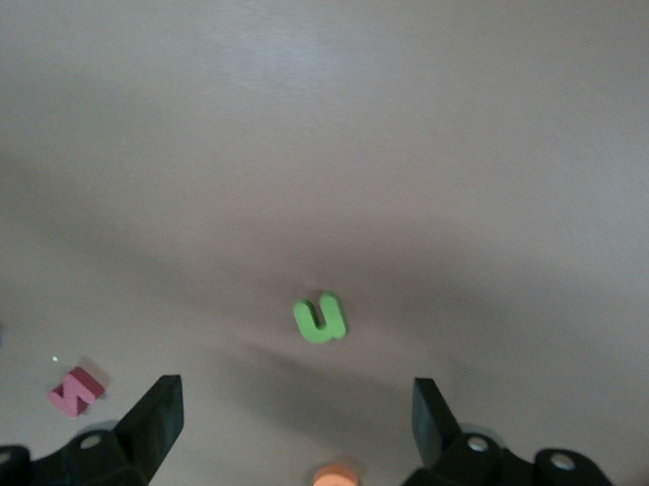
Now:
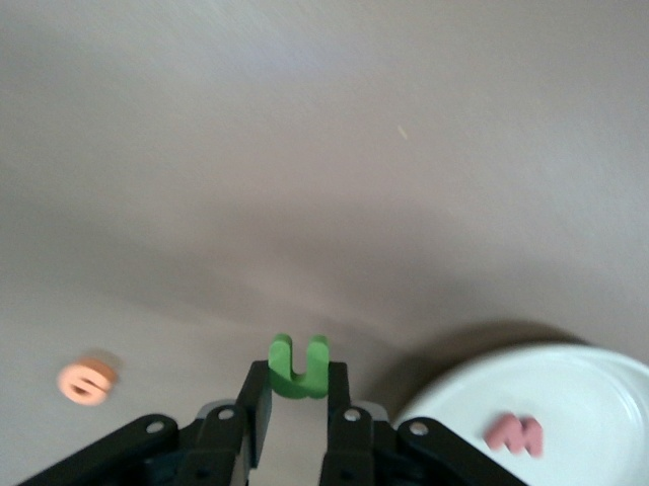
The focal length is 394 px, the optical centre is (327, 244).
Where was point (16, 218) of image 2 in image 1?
[290, 336]
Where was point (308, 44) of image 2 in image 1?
[591, 172]
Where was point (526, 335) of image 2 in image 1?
out of view
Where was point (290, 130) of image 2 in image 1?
[565, 251]
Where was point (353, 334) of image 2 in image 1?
[611, 448]
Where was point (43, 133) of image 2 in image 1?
[326, 260]
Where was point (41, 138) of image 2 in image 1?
[323, 264]
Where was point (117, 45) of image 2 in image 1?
[406, 180]
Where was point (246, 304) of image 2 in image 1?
[502, 416]
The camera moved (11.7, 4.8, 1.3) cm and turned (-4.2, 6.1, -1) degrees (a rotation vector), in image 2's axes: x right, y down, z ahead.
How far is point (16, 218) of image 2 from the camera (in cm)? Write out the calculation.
Same point in image 1: (290, 336)
Lens distortion: small
Without the rotation = (290, 336) rotated by (4.2, -6.1, 1) degrees = (247, 306)
Parallax in x = 247 − 16 = 231 px
Pixels from centre = 247 − 327 = -80 px
Depth = (focal length × move right − pixels from centre × move ahead) ÷ parallax = (394 × 11.7 − (-80) × 1.3) ÷ 231 = (4609.8 − (-104)) ÷ 231 = 4713.8 ÷ 231 = 20.4 cm
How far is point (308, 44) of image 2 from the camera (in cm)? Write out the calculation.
Same point in image 1: (591, 172)
Lens distortion: small
Without the rotation = (591, 172) rotated by (4.2, -6.1, 1) degrees = (539, 151)
Parallax in x = 539 − 308 = 231 px
Pixels from centre = 539 − 327 = 212 px
Depth = (focal length × move right − pixels from centre × move ahead) ÷ parallax = (394 × 11.7 − 212 × 1.3) ÷ 231 = (4609.8 − 275.6) ÷ 231 = 4334.2 ÷ 231 = 18.8 cm
